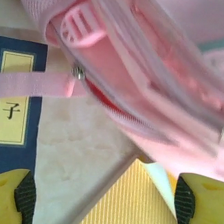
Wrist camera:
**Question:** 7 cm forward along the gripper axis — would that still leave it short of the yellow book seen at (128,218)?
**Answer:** yes

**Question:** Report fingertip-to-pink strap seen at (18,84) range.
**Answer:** From the end effector fingertips to the pink strap seen at (18,84) it is 20.2 cm.

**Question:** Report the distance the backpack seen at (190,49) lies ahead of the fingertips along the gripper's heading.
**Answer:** Projected onto the approach axis, the distance from the fingertips to the backpack seen at (190,49) comes to 12.9 cm.

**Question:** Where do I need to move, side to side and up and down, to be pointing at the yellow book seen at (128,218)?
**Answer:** Lining the jaws up with the yellow book seen at (128,218) requires a translation of 2.9 cm to the right and 21.4 cm down.

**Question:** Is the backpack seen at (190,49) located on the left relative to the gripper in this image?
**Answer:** no

